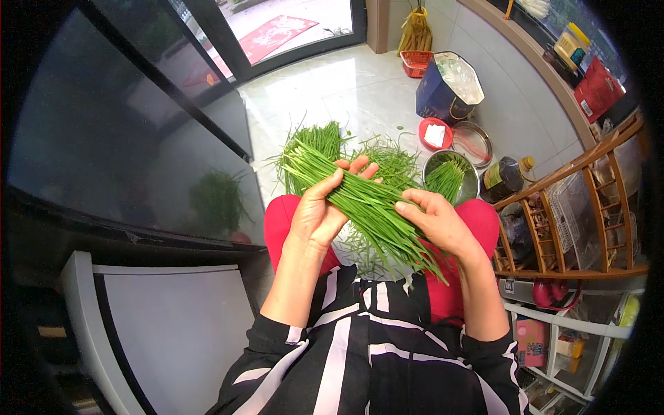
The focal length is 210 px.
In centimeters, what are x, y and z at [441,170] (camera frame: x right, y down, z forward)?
(49.2, -16.6, 84.9)

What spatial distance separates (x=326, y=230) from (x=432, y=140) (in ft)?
2.81

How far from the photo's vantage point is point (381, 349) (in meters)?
0.24

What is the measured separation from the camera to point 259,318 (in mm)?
293

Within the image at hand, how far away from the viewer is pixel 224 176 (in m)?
0.98

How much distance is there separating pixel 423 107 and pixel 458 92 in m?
0.23

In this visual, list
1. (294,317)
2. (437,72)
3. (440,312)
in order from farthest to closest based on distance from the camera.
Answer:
1. (437,72)
2. (440,312)
3. (294,317)

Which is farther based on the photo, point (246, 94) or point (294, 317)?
point (246, 94)

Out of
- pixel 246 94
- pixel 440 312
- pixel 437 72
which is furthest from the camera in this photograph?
pixel 246 94

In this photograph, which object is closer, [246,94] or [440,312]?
[440,312]

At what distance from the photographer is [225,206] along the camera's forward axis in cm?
97.3

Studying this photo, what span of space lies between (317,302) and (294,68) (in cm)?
137.9

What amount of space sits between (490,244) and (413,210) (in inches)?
9.74

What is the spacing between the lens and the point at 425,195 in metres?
0.28

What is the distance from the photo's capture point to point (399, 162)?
3.013 feet

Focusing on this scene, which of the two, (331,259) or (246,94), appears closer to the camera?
(331,259)

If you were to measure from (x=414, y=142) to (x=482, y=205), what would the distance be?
64.0 cm

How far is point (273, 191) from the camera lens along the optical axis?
0.96 metres

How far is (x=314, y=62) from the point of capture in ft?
3.89

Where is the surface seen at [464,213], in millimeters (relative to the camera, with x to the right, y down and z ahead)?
(291, 13, 398)

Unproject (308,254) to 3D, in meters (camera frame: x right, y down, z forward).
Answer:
(-0.032, 0.065, 0.292)

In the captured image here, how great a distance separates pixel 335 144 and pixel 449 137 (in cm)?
56.3

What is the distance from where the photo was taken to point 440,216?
252 mm
